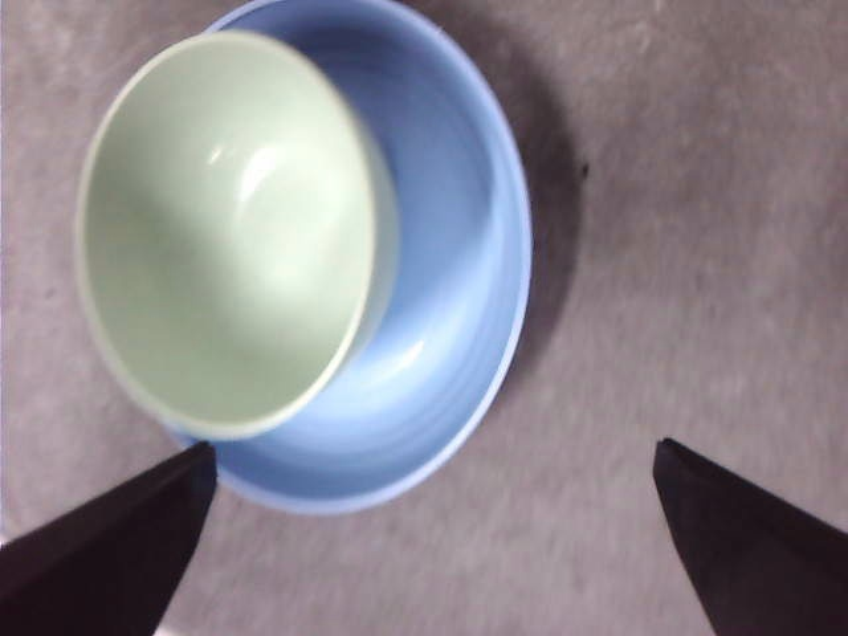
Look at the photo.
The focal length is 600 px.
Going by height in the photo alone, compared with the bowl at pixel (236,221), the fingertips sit lower.
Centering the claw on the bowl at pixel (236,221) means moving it 9.0 cm to the left and 1.4 cm up.
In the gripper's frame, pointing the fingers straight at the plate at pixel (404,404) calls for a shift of 1.3 cm to the left and 5.0 cm down.
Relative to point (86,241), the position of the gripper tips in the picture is lower.
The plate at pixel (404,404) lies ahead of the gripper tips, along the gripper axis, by 11.1 cm.
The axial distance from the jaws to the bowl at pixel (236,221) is 16.4 cm.
